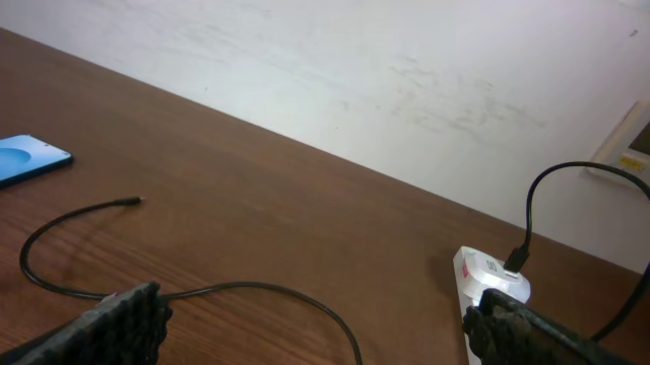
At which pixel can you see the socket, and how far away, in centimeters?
(486, 279), 34.1 centimeters

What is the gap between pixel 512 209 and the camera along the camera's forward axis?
23.70 inches

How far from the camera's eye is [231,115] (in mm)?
653

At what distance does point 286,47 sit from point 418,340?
491 millimetres

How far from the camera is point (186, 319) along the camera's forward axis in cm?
26.2

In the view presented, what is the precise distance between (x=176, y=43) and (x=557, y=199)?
0.75m

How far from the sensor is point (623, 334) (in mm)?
426

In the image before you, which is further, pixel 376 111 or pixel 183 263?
pixel 376 111

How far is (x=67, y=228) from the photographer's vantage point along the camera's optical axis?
30.2 centimetres

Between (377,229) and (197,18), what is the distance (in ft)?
1.60

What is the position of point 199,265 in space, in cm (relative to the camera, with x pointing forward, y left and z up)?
(31.3, 11.7, -8.0)

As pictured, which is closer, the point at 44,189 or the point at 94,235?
the point at 94,235

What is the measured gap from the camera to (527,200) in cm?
56.5

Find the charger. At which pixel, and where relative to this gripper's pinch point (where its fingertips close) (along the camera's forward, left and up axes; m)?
(249,285), offset (0.215, 0.068, -0.063)

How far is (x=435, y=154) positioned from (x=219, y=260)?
42.4 cm

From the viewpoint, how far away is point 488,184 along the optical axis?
0.59 meters

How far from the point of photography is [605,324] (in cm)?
43.1

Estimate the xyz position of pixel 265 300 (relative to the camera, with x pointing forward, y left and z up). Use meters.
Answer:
(0.301, 0.052, -0.109)

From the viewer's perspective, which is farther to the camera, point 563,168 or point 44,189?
point 563,168
